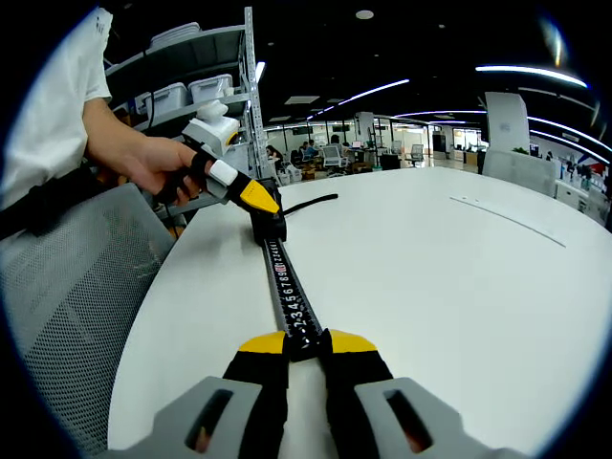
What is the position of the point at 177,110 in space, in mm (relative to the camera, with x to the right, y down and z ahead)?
(-709, -674, 752)

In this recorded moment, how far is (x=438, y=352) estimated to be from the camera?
9.4 cm

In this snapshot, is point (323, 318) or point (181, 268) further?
point (181, 268)

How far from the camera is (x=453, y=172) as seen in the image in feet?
2.340

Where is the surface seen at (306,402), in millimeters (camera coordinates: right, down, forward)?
(-2, 92, 84)

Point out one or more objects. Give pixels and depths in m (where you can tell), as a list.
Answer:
- blade (290, 300): 0.148 m
- black tape measure case (268, 225): 0.258 m
- grey mesh chair (76, 316)
- white power strip (507, 220)

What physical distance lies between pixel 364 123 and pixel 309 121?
168.3cm

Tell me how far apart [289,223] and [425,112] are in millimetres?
6878

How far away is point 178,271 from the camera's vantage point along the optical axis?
0.769ft

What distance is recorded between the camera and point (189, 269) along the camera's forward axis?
0.774ft

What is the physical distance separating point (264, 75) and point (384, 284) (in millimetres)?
4535

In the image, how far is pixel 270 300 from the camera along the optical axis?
0.555 ft

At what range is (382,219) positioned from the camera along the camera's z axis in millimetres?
307

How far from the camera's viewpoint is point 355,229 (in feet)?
0.931

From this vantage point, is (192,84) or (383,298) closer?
(383,298)

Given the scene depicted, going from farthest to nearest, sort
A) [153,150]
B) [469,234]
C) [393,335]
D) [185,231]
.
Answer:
[185,231]
[469,234]
[153,150]
[393,335]

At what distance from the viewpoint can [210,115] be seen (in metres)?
0.225

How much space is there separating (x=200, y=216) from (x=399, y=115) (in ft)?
22.120
